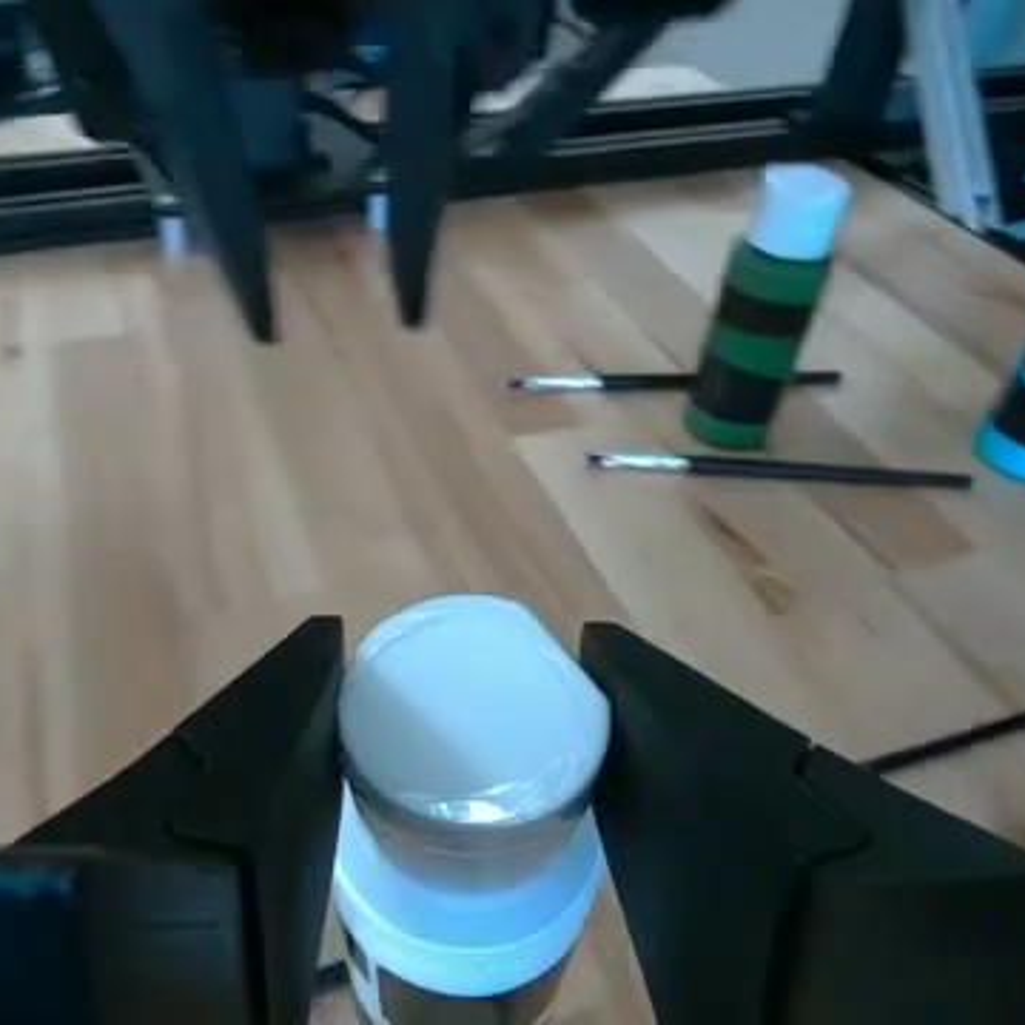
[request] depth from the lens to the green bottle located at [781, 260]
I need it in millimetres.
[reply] 301 millimetres
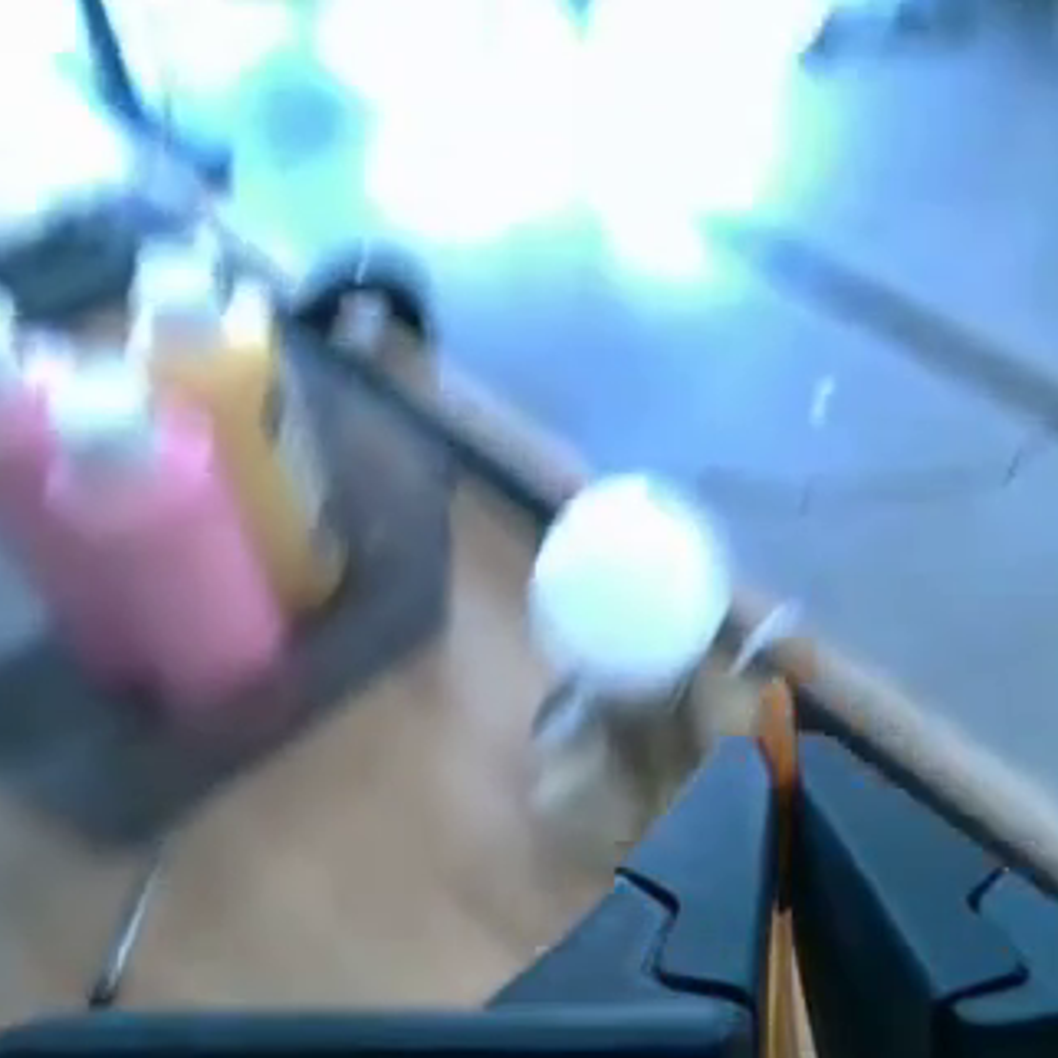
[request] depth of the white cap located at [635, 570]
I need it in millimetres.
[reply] 301 millimetres
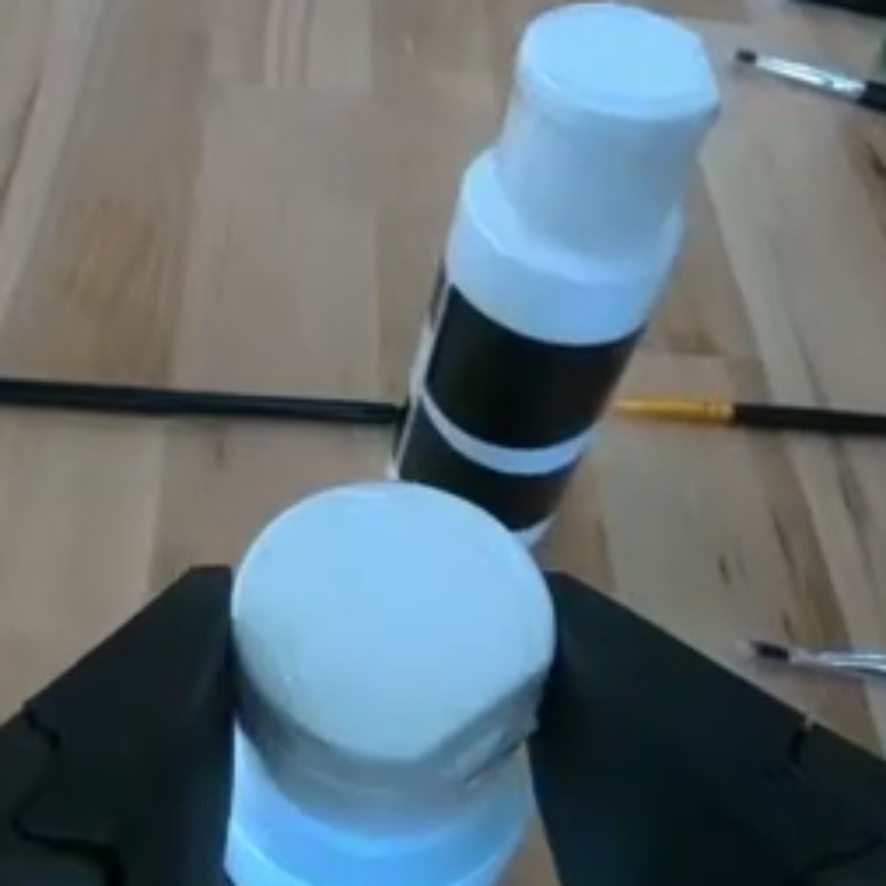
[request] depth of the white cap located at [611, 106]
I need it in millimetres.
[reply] 143 millimetres
